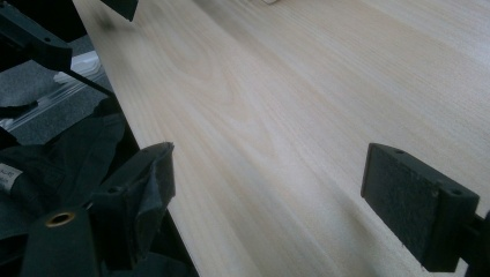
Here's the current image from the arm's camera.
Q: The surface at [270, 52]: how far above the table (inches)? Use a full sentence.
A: The surface at [270, 52] is 0.0 in above the table.
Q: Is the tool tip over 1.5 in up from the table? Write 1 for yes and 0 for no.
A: 0
